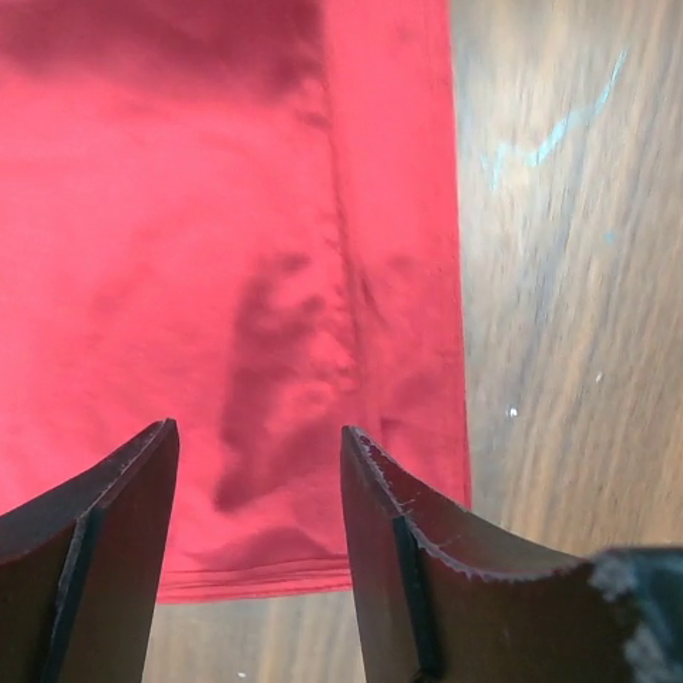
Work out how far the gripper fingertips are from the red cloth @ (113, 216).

The distance separating the red cloth @ (113, 216) from the fingertips is 0.101 metres.

